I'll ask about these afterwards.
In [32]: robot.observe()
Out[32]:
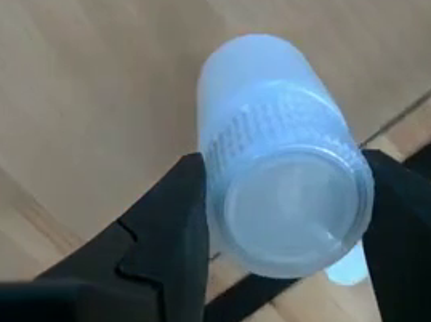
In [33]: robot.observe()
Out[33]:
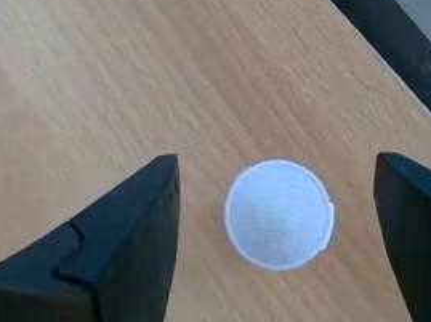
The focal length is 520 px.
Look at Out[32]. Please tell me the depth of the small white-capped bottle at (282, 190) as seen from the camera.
9.3 cm or so.
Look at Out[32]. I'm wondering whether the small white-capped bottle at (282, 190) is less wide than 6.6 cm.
yes
